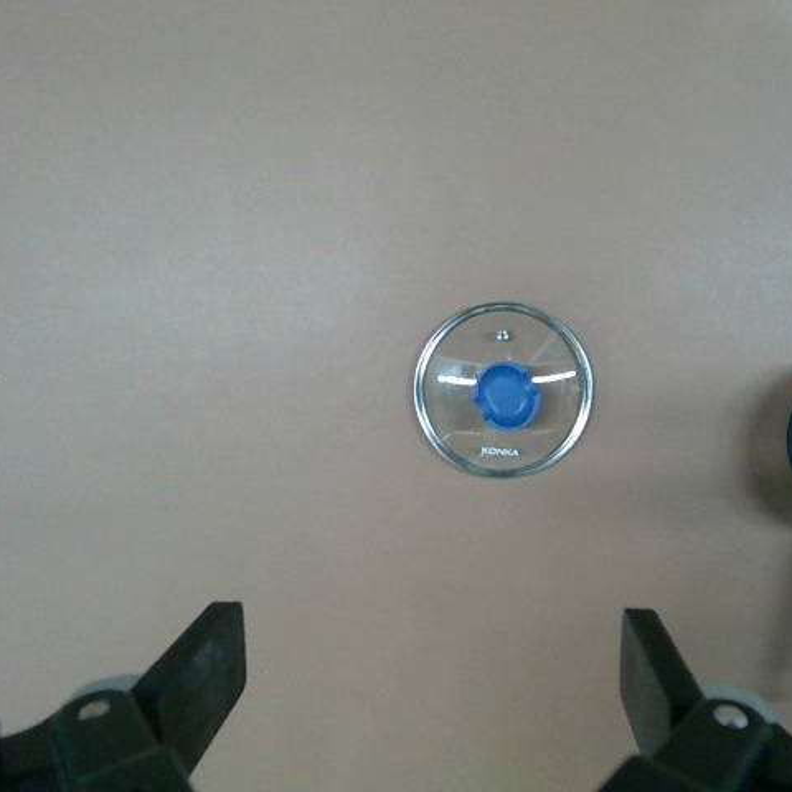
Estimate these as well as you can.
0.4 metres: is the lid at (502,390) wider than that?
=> No
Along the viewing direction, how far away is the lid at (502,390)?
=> 569 millimetres.
